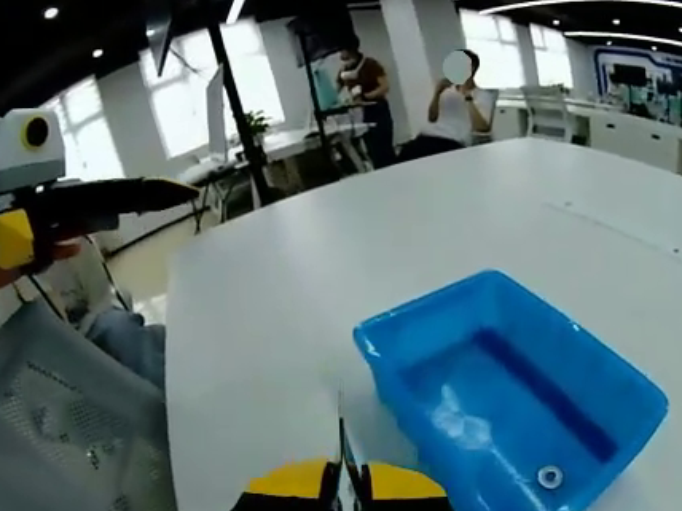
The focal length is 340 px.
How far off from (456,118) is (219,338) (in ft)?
6.848

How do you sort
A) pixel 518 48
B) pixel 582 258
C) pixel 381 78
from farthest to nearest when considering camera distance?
pixel 518 48
pixel 381 78
pixel 582 258

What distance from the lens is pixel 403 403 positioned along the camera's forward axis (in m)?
0.162

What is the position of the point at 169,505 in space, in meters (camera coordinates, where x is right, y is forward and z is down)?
(-0.129, 0.173, 0.179)

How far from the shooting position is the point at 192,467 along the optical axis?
187 millimetres

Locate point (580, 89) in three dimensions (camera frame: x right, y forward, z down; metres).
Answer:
(4.403, 4.566, -3.297)

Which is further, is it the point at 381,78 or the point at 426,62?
the point at 426,62

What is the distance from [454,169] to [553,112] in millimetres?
2239

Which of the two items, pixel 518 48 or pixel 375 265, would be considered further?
pixel 518 48

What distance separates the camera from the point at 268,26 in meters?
3.656

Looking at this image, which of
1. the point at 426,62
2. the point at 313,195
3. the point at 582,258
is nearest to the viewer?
the point at 582,258

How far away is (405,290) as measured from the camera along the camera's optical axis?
1.090 feet

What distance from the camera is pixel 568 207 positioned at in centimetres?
43.9

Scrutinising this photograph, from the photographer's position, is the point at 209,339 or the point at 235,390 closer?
the point at 235,390

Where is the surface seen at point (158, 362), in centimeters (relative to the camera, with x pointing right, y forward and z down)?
(-41.6, 65.6, 23.0)

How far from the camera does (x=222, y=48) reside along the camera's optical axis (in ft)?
2.457

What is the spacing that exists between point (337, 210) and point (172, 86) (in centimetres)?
413.2

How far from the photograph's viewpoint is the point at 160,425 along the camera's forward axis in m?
0.239

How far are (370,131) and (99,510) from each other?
2.521 m

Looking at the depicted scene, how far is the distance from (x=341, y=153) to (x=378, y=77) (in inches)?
25.28

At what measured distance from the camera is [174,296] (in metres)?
0.443

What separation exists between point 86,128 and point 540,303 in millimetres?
4774

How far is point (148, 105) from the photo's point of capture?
343.8 centimetres
